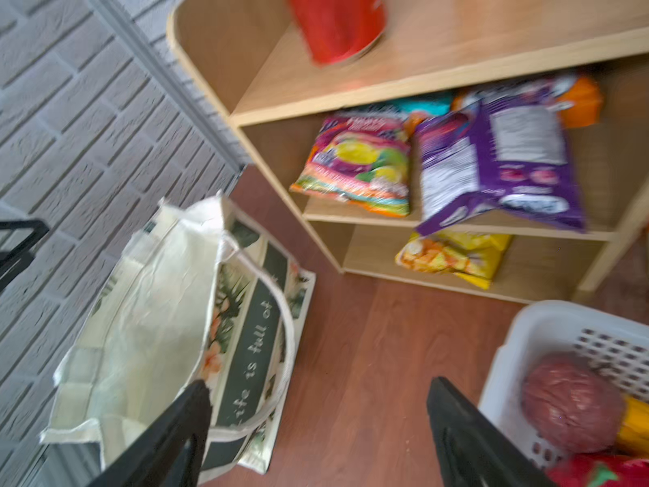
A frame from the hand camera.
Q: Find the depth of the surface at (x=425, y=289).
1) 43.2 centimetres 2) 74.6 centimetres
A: 1
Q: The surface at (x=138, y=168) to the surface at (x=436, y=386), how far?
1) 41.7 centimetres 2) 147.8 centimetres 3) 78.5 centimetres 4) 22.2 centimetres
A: 3
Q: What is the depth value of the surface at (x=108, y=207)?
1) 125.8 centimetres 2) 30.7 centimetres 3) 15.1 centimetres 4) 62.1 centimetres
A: 4
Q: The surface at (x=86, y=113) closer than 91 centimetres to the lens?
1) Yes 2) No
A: 1
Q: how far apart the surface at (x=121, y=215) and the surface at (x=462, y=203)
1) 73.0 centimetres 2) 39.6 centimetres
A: 1
